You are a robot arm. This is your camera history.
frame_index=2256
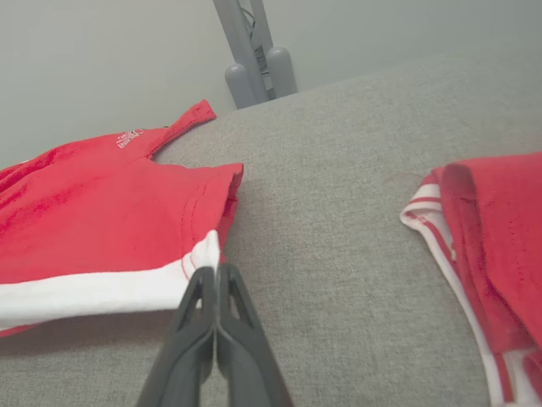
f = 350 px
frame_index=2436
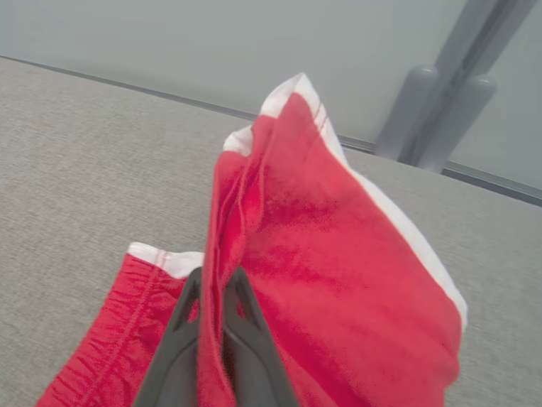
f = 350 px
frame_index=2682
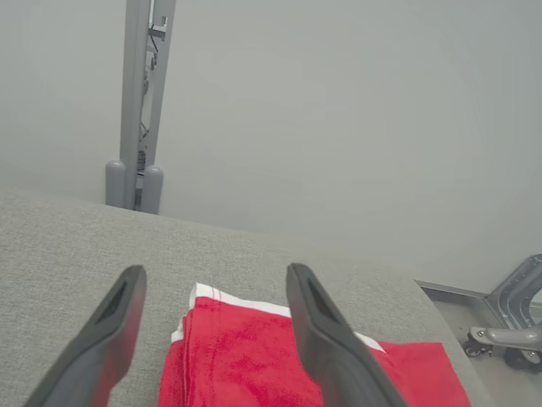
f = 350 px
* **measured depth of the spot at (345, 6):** 55.2cm
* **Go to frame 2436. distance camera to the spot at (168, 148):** 26.2cm
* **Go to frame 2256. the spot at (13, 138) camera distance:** 68.0cm
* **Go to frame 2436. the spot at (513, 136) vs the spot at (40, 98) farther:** the spot at (513, 136)
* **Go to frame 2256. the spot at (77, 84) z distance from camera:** 59.2cm
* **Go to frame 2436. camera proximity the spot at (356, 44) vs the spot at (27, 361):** the spot at (27, 361)
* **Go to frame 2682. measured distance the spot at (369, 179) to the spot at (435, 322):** 43.0cm
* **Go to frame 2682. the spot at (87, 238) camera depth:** 29.9cm
